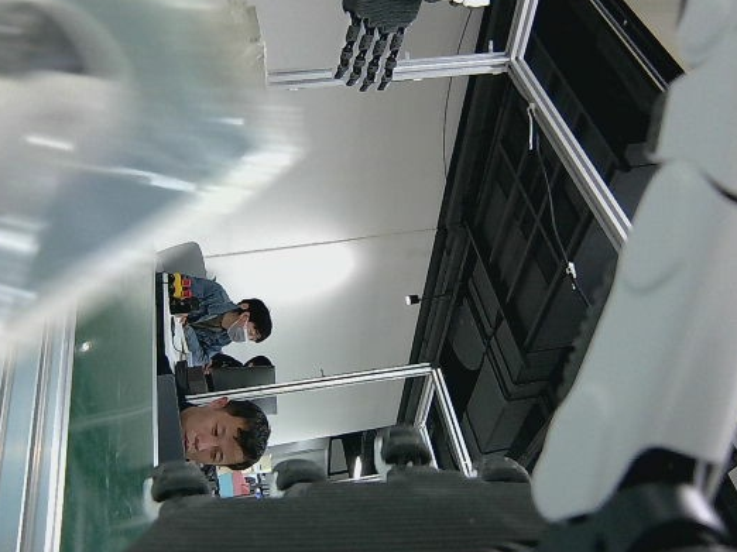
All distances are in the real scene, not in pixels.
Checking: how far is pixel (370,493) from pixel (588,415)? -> 0.035 m
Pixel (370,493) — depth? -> 0.097 m
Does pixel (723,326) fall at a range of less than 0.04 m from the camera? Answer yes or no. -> no
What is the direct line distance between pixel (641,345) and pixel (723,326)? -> 0.009 m
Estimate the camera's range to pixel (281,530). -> 0.087 m
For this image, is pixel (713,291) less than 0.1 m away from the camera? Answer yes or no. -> yes
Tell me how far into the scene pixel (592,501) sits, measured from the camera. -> 0.077 m
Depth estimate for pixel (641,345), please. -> 0.076 m
